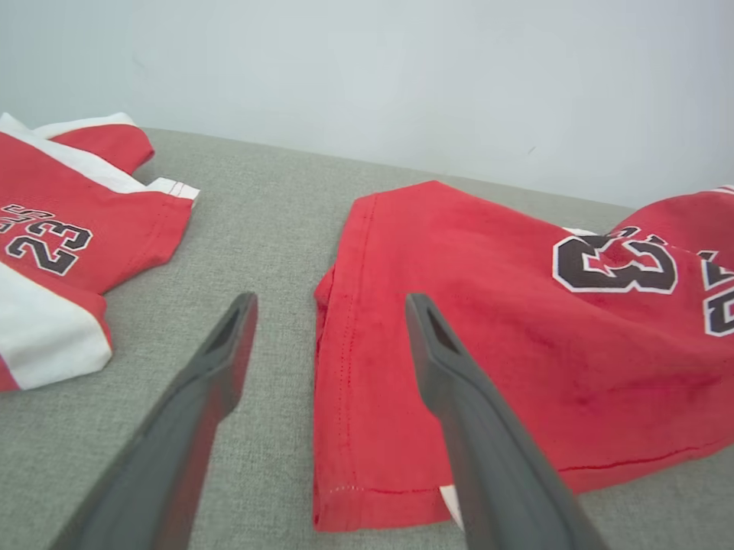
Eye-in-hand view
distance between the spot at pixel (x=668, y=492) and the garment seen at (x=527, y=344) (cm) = 9.7
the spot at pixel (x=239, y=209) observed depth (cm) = 27.1
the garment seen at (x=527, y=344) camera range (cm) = 20.8
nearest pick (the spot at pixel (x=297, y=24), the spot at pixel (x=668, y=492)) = spot at pixel (x=668, y=492)
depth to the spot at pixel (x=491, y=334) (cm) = 20.7
